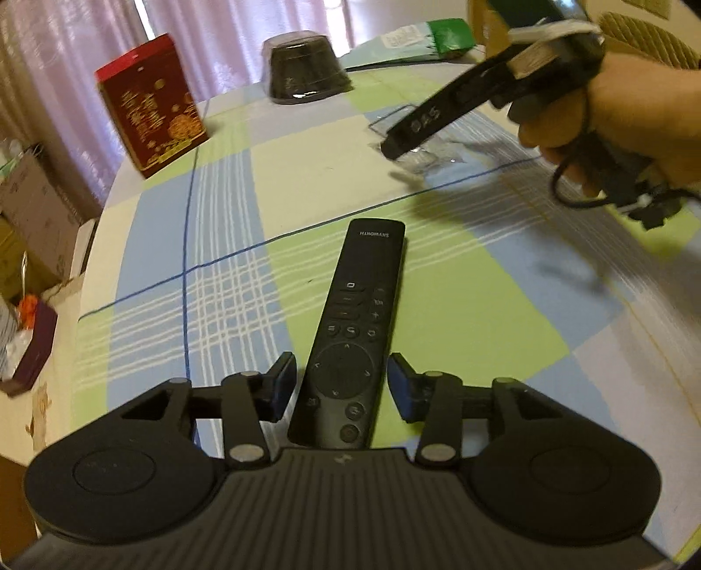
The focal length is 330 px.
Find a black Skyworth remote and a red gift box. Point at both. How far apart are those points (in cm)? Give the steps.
Black Skyworth remote: pixel (334, 412), depth ~ 13.6 cm
Red gift box: pixel (144, 91), depth ~ 28.8 cm
Offset across the image ~ 36.6 cm
Depth offset = 28.8 - 13.6 = 15.2 cm
Straight-line distance = sqrt(offset across the image**2 + depth offset**2) = sqrt(36.6**2 + 15.2**2) = 39.6 cm
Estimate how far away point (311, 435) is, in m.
0.132
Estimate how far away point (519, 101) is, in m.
0.142
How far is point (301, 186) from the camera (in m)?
0.289
